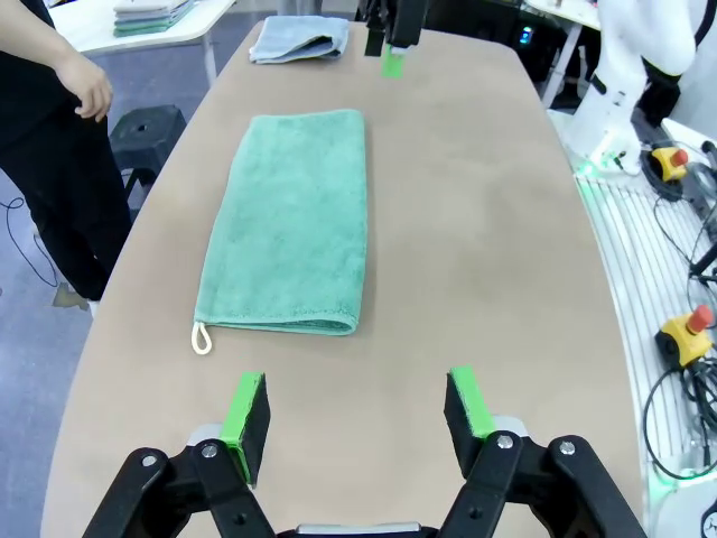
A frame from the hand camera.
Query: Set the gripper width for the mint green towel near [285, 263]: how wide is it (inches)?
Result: 7.0 inches
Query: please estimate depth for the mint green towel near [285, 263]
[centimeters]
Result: 42.4 centimeters
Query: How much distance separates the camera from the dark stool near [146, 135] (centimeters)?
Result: 124.6 centimeters
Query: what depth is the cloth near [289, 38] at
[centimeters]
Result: 69.9 centimeters
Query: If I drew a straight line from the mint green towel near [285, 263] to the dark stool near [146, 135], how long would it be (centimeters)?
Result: 116.6 centimeters
